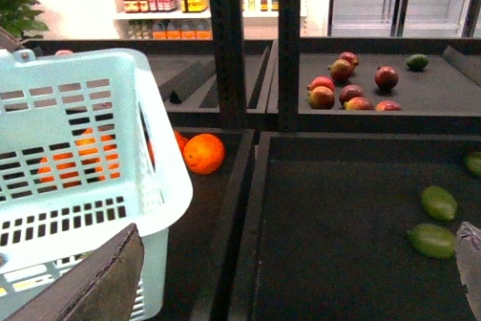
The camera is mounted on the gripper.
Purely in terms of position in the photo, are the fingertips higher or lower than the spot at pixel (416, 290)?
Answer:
In the photo, the fingertips appear higher than the spot at pixel (416, 290).
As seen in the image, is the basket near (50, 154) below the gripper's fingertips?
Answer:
No.
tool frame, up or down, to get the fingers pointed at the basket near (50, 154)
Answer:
In the gripper's frame, the vertical direction toward the basket near (50, 154) is down.
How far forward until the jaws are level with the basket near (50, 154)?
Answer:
Along where the gripper points, the separation between its tips and the basket near (50, 154) is 12.6 in.
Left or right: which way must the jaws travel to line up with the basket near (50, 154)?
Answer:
Aligning the TCP with the basket near (50, 154) requires a shift to the left.
